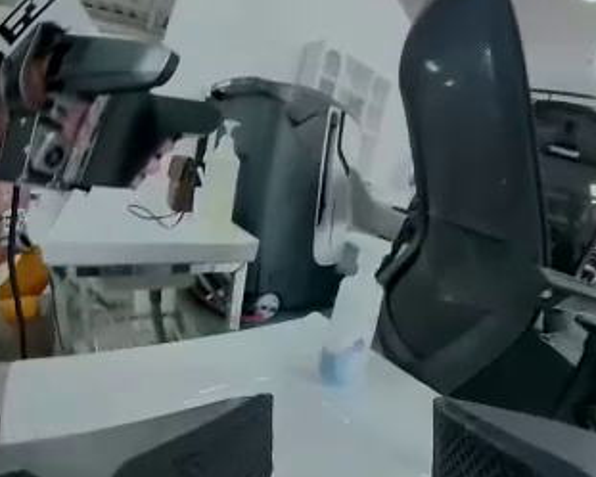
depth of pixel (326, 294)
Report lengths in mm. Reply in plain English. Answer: From the viewpoint of this photo, pixel (326, 294) is 1531 millimetres away.
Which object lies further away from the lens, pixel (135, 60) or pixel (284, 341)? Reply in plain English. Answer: Of the pair pixel (135, 60) and pixel (284, 341), the one farther out is pixel (284, 341).
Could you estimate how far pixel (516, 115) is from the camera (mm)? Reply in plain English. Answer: The camera is separated from pixel (516, 115) by 216 millimetres.
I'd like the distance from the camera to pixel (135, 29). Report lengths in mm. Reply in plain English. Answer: The distance between the lens and pixel (135, 29) is 2616 millimetres.
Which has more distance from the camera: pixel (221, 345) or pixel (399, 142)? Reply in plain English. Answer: Of pixel (399, 142) and pixel (221, 345), the camera is farther from pixel (399, 142).
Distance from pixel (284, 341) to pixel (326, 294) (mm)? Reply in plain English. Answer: Measured in 3D, the distance from pixel (326, 294) to pixel (284, 341) is 1188 millimetres.
